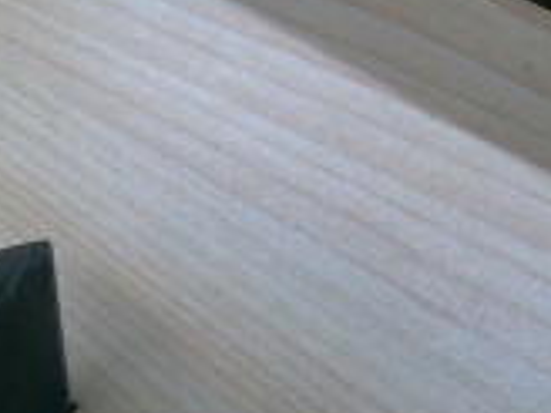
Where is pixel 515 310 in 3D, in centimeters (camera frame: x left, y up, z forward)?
(-3.5, -1.5, 10.3)

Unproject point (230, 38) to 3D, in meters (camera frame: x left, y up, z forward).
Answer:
(0.008, 0.030, 0.131)

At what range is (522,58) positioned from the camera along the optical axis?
0.414 ft

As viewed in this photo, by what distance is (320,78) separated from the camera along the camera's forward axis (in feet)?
0.412

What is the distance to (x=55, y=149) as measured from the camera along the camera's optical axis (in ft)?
0.396

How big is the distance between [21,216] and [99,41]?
0.119 ft

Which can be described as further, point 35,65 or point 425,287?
point 35,65

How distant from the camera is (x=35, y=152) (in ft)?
0.395

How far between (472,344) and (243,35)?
0.220 feet

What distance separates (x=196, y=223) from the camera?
11.3 cm

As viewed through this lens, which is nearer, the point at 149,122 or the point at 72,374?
the point at 72,374

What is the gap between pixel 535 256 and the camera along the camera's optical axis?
10.7 cm

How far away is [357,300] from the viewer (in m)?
0.105

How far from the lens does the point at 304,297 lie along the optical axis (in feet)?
0.347

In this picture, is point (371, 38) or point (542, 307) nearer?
point (542, 307)

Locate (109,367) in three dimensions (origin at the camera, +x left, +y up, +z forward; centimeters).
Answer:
(2.3, -2.2, 10.2)

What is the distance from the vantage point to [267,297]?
106 mm

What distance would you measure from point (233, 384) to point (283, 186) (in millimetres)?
32

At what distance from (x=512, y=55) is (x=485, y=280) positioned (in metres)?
0.044

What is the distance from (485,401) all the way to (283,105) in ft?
0.188
